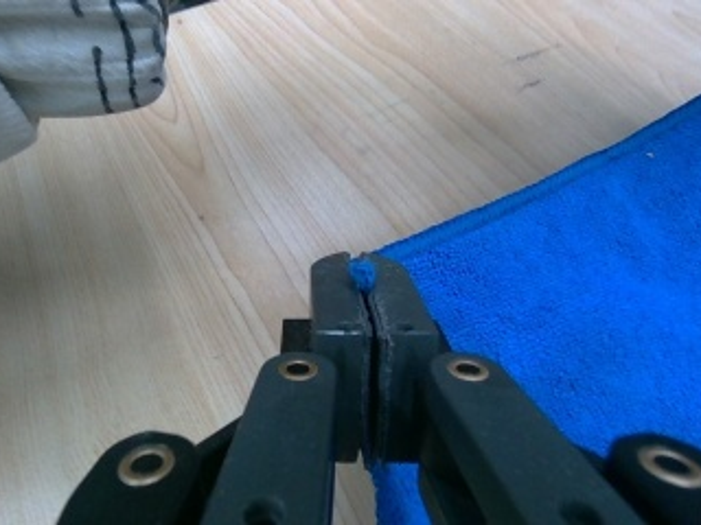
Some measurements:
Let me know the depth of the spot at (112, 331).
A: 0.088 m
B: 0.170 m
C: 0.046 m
B

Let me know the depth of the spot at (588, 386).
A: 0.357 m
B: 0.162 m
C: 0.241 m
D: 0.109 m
B

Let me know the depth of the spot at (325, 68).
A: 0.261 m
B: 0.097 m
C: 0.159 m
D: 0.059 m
A

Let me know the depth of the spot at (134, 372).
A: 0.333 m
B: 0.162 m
B

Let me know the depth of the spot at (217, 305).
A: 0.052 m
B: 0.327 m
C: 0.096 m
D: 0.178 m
D

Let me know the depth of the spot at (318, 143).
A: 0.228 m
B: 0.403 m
A

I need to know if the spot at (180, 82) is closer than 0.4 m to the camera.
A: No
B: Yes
B

